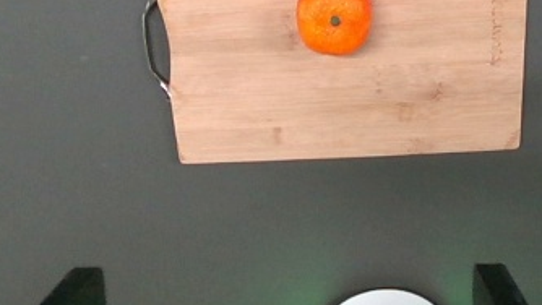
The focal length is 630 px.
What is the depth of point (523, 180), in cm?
62.8
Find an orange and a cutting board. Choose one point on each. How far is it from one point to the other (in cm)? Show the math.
Orange: at (335, 5), depth ≈ 50.8 cm
Cutting board: at (435, 78), depth ≈ 58.3 cm
Offset in the image plane ≈ 11.1 cm
Depth offset = 58.3 − 50.8 = 7.5 cm
Distance = √(offset in the image plane² + depth offset²) = √(11.1² + 7.5²) = 13.4 cm
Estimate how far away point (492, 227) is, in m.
0.643
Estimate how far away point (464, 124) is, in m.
0.597
